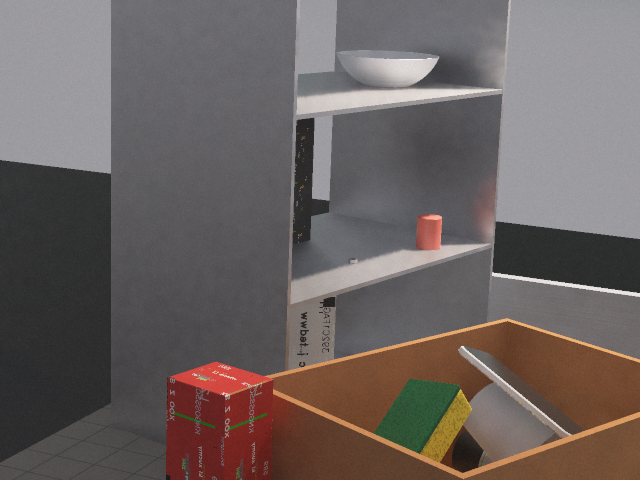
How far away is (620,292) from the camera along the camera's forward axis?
5.866 ft

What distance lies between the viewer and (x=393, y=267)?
1.585 metres

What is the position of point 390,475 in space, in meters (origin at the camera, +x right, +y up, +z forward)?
(0.063, -0.210, 1.136)

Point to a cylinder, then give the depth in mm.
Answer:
(428, 232), 1679 mm

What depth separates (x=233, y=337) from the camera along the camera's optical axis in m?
1.458

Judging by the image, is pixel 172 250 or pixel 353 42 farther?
pixel 353 42

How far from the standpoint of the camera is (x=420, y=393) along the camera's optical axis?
47.57 inches

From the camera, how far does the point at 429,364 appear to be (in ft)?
4.772

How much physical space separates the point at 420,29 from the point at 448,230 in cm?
28.0

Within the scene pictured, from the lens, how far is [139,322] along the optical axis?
1553 millimetres

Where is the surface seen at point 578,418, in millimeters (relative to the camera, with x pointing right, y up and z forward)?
(297, -205, 1468)

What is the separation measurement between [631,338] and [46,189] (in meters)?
4.909

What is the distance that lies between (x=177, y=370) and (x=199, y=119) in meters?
0.306

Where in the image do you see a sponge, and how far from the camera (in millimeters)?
(425, 417), 1179 millimeters

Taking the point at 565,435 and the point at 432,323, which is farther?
the point at 432,323

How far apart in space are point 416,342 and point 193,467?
1.118 ft

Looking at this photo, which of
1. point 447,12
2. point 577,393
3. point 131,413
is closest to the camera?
point 577,393

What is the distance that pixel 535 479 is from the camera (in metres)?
1.135

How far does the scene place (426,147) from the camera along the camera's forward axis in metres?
1.777
